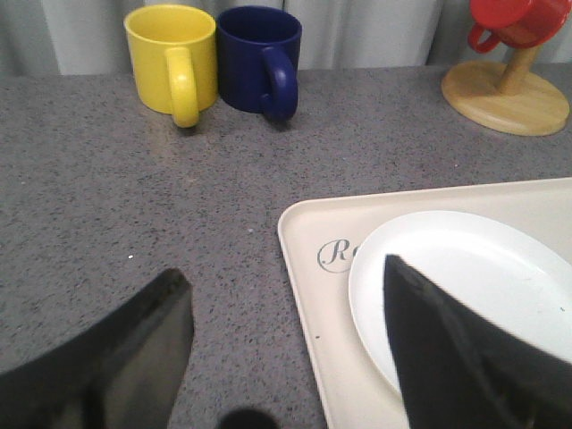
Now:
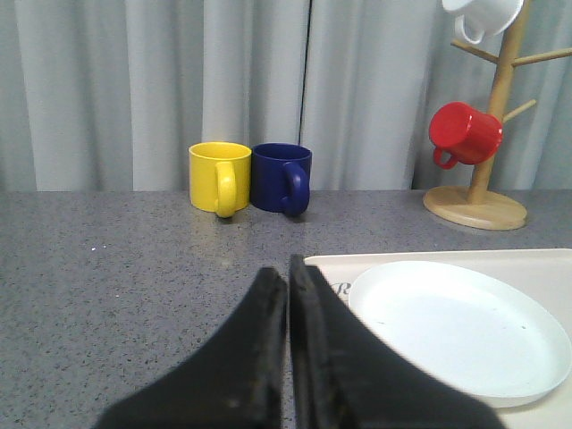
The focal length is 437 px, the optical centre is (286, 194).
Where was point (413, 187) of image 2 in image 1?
[429, 61]
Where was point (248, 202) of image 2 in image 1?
[217, 96]
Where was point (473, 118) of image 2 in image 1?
out of view
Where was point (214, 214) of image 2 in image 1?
[171, 118]
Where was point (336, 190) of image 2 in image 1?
[331, 70]
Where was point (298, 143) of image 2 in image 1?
[282, 6]
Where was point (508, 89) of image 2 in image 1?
out of view
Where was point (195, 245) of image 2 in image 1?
[146, 176]
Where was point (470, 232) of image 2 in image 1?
[498, 141]
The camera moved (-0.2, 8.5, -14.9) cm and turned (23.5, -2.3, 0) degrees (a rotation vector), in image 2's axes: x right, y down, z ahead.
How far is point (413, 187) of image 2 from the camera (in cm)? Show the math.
Match in image 1: (429, 61)
Lens distortion: small
With the camera's turn undone = (429, 61) rotated by (-23.5, 2.3, 0) degrees = (443, 244)
Parallax in y = 244 - 187 = 57 px
Pixels from centre = 244 - 194 = 50 px
Depth = (focal length · move down - pixels from centre · move ahead) / parallax = (437 · 8.5 - 50 · (-14.9)) / 57 = (3714.5 - (-745)) / 57 = 4459.5 / 57 = 78.2 cm
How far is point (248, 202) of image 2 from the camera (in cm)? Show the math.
Match in image 1: (217, 96)
Lens distortion: small
With the camera's turn undone = (217, 96) rotated by (-23.5, 2.3, 0) degrees = (235, 278)
Parallax in y = 278 - 202 = 76 px
Pixels from centre = 278 - 194 = 84 px
Depth = (focal length · move down - pixels from centre · move ahead) / parallax = (437 · 8.5 - 84 · (-14.9)) / 76 = (3714.5 - (-1251.6)) / 76 = 4966.1 / 76 = 65.3 cm
